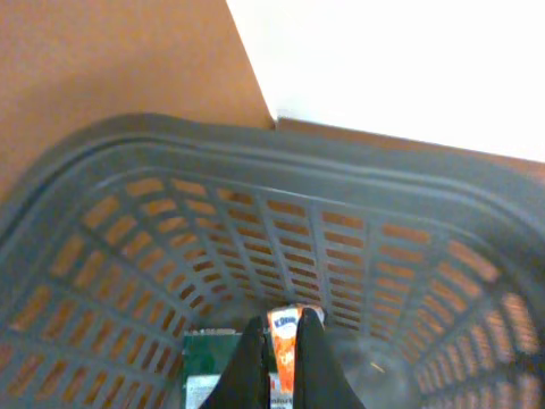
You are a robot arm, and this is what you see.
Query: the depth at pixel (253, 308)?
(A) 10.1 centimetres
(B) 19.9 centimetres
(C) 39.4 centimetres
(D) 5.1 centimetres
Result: C
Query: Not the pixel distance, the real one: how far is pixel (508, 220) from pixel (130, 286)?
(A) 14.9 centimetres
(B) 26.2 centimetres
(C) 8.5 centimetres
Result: B
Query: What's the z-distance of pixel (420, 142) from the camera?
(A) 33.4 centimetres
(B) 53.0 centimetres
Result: B
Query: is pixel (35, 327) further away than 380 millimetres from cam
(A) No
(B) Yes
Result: A
